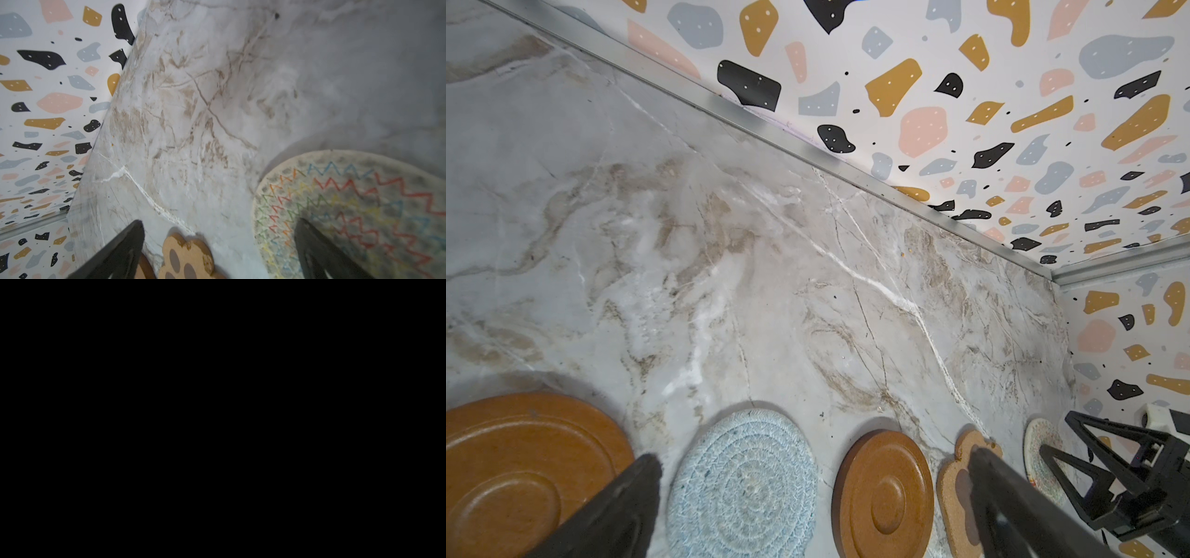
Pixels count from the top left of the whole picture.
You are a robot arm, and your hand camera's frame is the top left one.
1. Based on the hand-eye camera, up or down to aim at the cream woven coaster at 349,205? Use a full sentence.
In my own camera frame, to point at the cream woven coaster at 349,205 I have to go up.
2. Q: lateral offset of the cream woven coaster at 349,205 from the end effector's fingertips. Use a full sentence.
Measured sideways from the fingers, the position of the cream woven coaster at 349,205 is 67 mm to the right.
